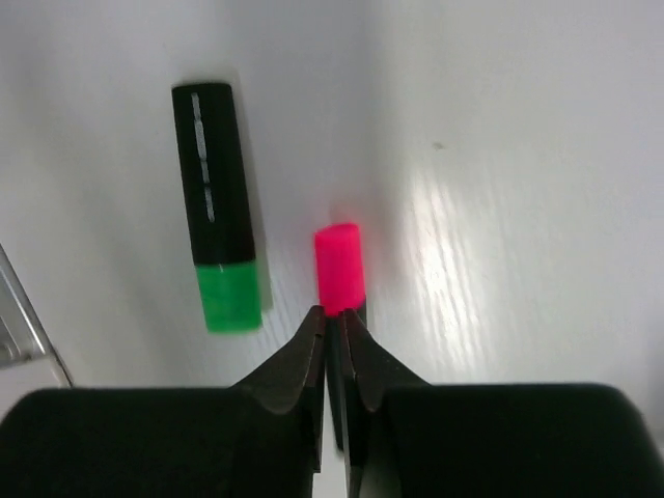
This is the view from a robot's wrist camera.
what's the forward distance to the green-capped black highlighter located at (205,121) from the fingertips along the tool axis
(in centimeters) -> That'd be 6.1 centimetres.
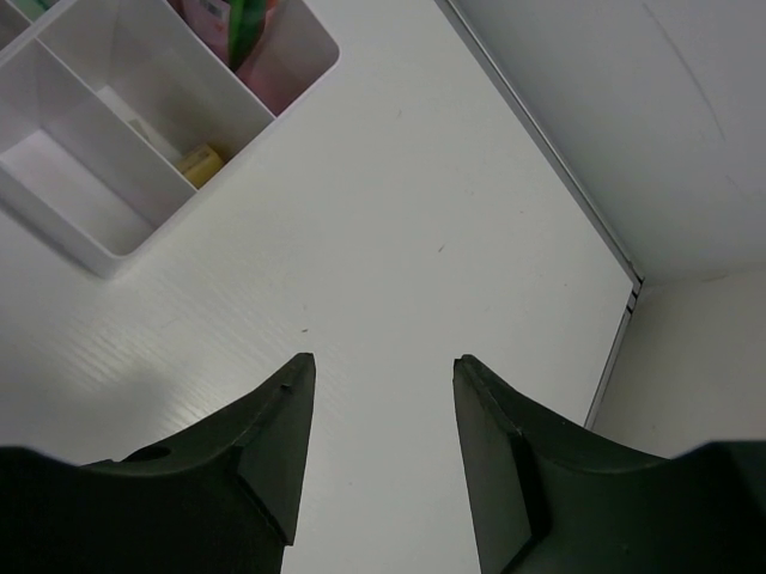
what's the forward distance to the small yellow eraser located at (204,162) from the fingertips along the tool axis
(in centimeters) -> That'd be 15.9 centimetres.
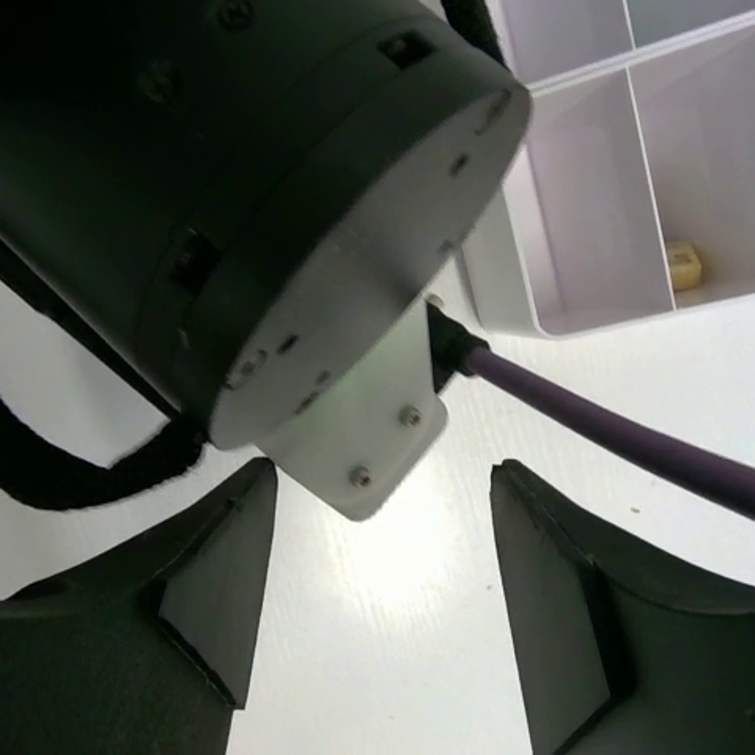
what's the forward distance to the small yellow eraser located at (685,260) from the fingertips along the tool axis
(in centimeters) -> That'd be 14.0 centimetres.
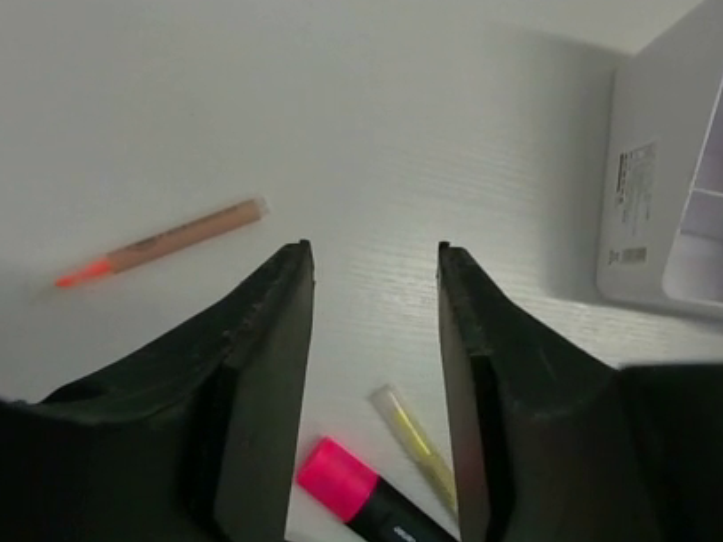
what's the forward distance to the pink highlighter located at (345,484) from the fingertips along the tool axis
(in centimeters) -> That'd be 1.7 centimetres.
